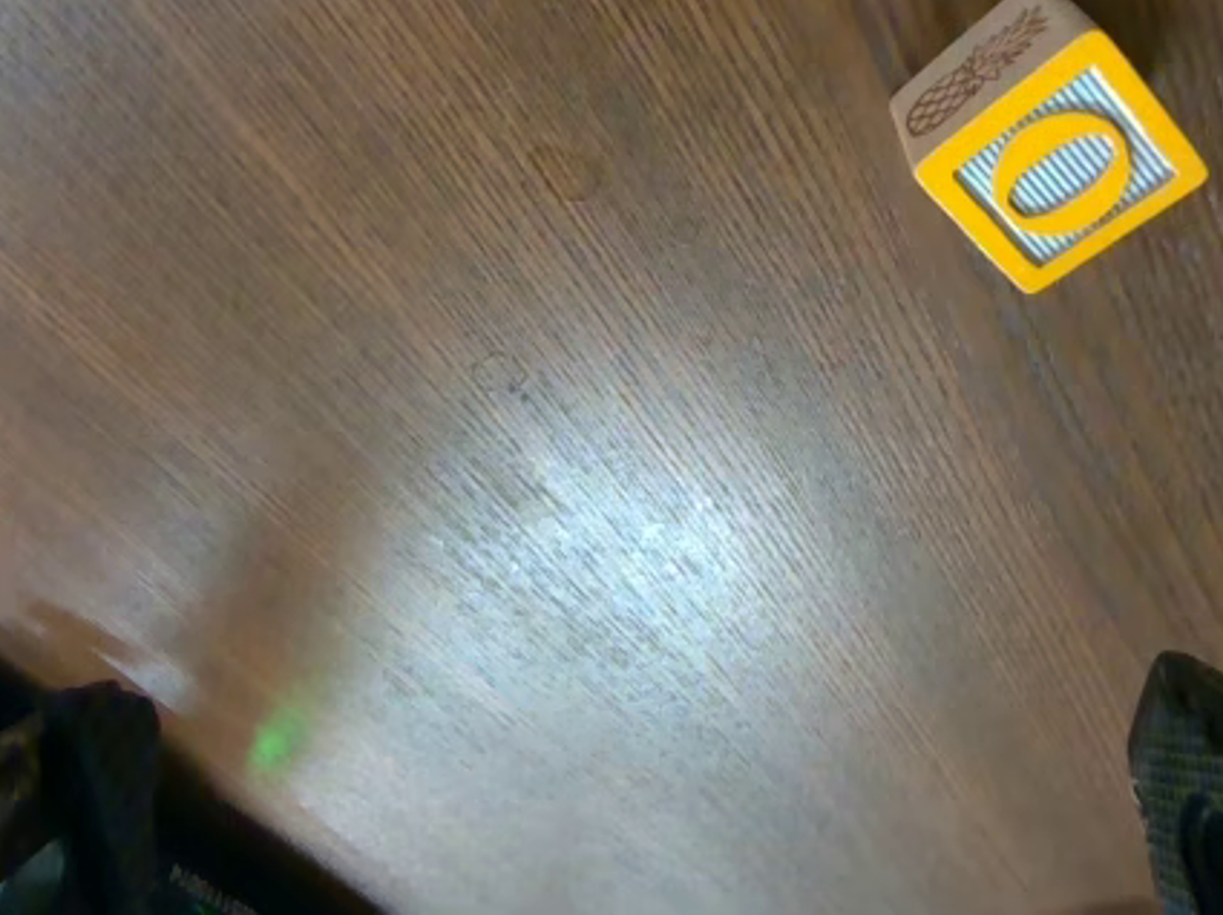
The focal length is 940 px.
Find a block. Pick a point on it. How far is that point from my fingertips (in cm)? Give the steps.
Where the fingertips would meet: at (604, 729), depth ≈ 9.5 cm
Block: at (1051, 153), depth ≈ 13.3 cm
Ahead = object depth − fingertip depth = 13.3 − 9.5 = 3.8 cm
Right of the fingertips ≈ 6.3 cm
Down from the fingertips ≈ -6.9 cm
Total distance = √(ahead² + right² + down²) = √(3.8² + 6.3² + (-6.9)²) = 10.1 cm
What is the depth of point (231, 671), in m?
0.29
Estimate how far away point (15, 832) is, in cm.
6.9
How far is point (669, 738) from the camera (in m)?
0.28
